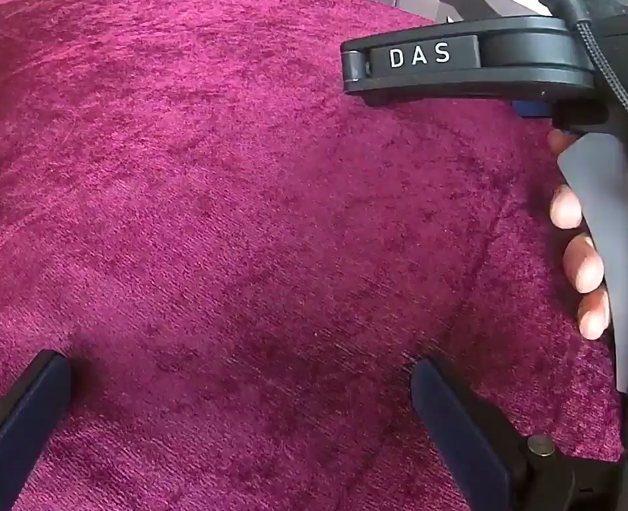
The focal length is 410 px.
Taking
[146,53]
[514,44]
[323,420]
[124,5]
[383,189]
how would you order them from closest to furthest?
[514,44], [323,420], [383,189], [146,53], [124,5]

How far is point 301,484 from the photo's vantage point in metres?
0.096

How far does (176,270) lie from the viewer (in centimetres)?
12.5

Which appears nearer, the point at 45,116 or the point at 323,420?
the point at 323,420

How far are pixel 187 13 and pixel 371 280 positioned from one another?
0.698 ft

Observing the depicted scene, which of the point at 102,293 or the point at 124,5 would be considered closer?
the point at 102,293

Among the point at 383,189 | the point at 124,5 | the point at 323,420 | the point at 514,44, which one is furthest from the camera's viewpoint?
the point at 124,5

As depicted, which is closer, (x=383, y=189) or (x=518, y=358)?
(x=518, y=358)

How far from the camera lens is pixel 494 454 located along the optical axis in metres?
0.073

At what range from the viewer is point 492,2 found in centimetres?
42.4

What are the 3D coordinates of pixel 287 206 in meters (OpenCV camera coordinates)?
(-0.009, -0.017, 0.145)

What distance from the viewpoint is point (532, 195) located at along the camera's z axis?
17.0cm

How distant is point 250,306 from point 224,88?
11.3cm

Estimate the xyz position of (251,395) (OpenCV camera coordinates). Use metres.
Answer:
(-0.016, 0.038, 0.107)

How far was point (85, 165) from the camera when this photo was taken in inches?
5.67

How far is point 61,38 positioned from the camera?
202 mm

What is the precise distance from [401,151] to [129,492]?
159 mm

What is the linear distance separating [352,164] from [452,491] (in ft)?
0.403

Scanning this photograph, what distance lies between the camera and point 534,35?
8.0cm

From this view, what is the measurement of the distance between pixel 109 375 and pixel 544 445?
11.4 centimetres

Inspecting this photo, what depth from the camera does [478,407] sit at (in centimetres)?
8.8

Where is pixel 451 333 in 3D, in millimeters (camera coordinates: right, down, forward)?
(45, 25, 126)

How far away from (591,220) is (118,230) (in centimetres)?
16.3
